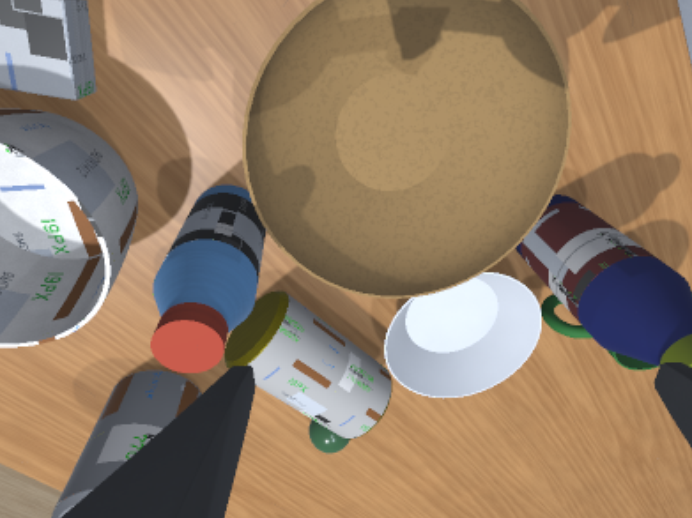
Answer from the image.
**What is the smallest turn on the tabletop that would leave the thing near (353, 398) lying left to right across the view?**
47 deg.

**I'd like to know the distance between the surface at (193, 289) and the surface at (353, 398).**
7 inches.

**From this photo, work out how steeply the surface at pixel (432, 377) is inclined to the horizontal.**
55 deg.

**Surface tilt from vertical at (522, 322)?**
35 deg.

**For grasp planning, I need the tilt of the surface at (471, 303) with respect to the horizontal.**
0 deg.

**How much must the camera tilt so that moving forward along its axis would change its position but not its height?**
60 deg.

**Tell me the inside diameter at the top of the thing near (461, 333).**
5 inches.

